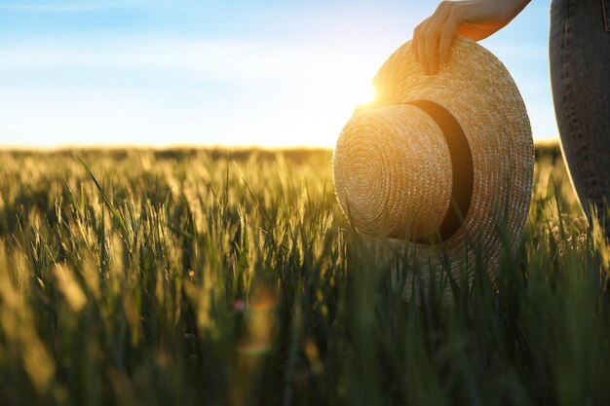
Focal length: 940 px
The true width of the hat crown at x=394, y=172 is 0.6 ft.
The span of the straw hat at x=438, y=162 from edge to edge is 1.2 ft.
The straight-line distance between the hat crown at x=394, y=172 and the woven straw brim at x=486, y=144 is 0.4 ft.
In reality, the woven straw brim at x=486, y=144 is 1.1 ft wide.
